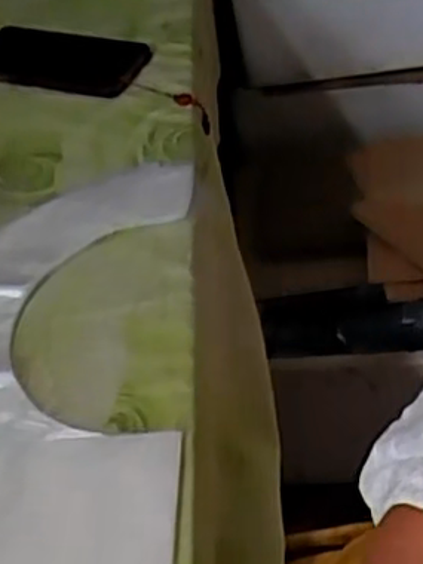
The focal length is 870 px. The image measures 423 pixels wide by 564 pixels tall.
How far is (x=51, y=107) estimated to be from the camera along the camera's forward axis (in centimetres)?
77.7

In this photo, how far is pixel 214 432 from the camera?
65.4 centimetres

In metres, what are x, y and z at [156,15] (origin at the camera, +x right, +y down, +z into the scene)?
(-0.054, -0.267, 0.870)

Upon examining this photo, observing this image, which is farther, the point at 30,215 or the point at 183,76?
the point at 183,76

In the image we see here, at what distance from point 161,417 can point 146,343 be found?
2.47 inches

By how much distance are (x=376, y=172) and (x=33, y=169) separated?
55.6 cm

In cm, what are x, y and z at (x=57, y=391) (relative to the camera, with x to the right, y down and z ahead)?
(-9.5, 6.8, 56.0)

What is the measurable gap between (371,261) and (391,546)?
0.68m

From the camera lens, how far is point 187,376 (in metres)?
0.56

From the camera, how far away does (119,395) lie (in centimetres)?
55.5

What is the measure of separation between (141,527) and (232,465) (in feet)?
0.58

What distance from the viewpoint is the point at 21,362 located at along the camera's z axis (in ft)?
1.90

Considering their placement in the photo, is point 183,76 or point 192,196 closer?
point 192,196

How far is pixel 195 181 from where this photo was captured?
2.257ft

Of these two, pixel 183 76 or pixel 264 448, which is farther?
pixel 183 76

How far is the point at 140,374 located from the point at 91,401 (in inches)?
1.33

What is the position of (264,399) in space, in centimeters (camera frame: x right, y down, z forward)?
(4.4, 9.6, 70.8)

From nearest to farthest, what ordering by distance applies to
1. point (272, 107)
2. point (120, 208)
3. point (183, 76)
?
point (120, 208) < point (183, 76) < point (272, 107)

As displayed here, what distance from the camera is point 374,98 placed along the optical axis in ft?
4.24

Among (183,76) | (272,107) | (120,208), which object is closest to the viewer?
(120,208)

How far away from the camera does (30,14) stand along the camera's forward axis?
900mm

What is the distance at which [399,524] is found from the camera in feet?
1.18

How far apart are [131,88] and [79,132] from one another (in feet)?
0.22
